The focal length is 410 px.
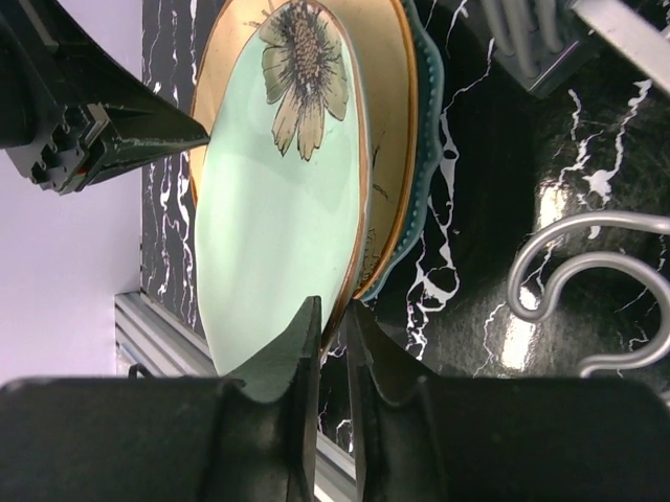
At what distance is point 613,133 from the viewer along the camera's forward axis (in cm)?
15.2

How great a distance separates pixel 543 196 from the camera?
6.74 inches

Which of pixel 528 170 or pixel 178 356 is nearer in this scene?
pixel 528 170

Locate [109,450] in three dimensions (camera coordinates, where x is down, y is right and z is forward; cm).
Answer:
(1.5, -1.7, 3.1)

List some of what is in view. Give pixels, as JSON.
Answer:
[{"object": "green plate", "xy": [273, 220]}]

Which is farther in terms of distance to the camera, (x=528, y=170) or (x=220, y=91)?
(x=220, y=91)

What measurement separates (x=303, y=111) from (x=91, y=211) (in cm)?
43.6

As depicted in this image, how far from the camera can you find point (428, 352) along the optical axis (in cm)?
21.9

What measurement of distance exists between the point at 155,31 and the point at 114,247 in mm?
288

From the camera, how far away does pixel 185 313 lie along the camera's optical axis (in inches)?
16.45

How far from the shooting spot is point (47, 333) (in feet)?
1.718

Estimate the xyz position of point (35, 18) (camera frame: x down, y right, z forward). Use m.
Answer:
(-0.109, -0.140, 0.187)

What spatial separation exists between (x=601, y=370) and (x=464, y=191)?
0.094 m

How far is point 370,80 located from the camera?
0.180m

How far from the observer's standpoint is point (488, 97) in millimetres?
183

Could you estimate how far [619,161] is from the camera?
0.497ft

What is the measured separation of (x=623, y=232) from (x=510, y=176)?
4.9cm

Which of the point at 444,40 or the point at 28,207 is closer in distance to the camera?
the point at 444,40
